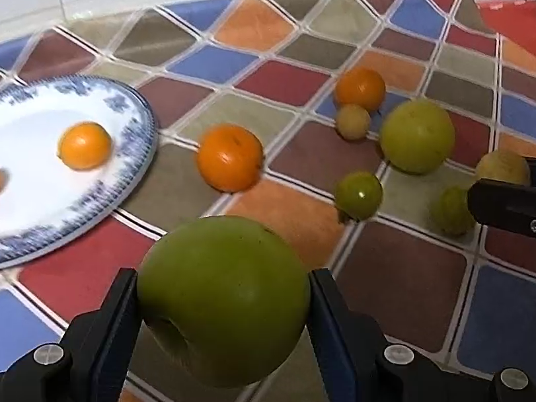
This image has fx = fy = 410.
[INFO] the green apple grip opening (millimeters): 45
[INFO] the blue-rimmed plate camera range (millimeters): 322
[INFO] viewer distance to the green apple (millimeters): 87
